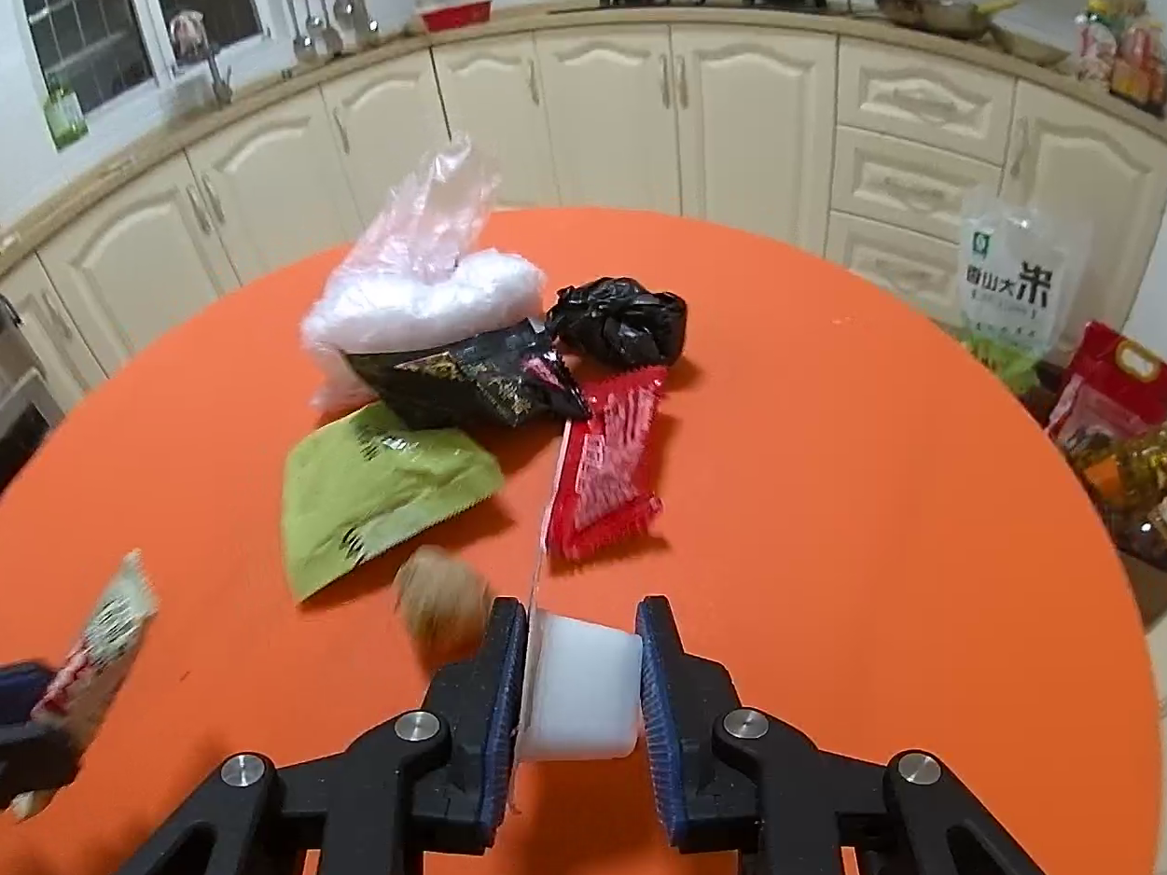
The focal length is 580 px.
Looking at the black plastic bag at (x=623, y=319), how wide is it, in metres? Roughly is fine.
0.05 m
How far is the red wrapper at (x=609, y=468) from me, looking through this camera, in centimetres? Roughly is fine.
17 cm
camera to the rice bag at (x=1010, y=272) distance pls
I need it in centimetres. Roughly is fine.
92 cm
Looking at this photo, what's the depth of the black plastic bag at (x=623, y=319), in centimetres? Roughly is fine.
20 cm
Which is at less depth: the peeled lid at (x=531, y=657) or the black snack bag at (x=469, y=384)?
the peeled lid
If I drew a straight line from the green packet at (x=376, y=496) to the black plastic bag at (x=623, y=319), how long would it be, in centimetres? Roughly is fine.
11 cm
